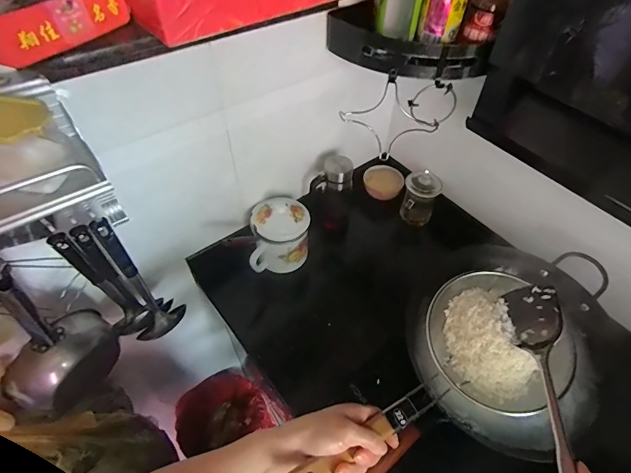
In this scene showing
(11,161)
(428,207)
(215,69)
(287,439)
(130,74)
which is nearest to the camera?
(287,439)

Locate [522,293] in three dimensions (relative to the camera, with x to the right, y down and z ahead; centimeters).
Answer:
(31.6, 8.7, 55.5)

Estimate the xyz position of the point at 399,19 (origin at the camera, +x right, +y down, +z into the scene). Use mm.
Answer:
(135, -347, 594)

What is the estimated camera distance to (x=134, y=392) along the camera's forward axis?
1141mm

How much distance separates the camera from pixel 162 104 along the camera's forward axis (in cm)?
57.7

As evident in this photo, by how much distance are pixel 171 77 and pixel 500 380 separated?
2.121ft

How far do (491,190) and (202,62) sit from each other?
0.769 metres

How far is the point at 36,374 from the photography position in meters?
0.569

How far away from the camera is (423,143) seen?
38.10 inches

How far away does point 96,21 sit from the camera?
34.8 centimetres

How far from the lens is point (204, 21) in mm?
349

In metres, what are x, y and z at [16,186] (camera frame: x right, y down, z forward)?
(-0.304, -0.052, 0.409)

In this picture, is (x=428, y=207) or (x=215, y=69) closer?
(x=215, y=69)

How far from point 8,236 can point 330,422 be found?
50.8 cm

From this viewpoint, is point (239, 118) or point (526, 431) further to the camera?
point (239, 118)

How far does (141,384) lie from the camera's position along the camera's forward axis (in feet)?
3.735

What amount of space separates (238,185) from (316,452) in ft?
1.811

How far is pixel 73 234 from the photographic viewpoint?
19.49 inches

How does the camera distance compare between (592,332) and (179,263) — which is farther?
(179,263)

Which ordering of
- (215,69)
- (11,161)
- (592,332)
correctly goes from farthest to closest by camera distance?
(592,332)
(215,69)
(11,161)

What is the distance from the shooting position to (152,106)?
56.7 cm

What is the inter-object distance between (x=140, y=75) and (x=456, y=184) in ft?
2.551

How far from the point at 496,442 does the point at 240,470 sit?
15.52 inches
